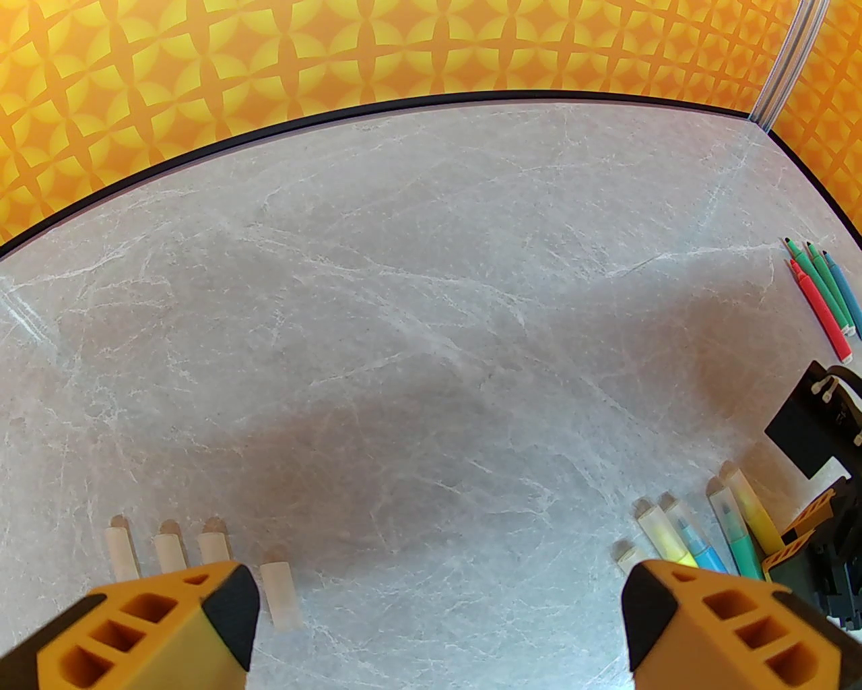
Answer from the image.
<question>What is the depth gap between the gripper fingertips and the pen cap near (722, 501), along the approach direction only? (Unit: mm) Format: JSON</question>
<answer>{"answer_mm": 92}</answer>
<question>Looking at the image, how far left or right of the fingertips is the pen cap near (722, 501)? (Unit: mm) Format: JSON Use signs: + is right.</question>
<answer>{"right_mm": 191}</answer>
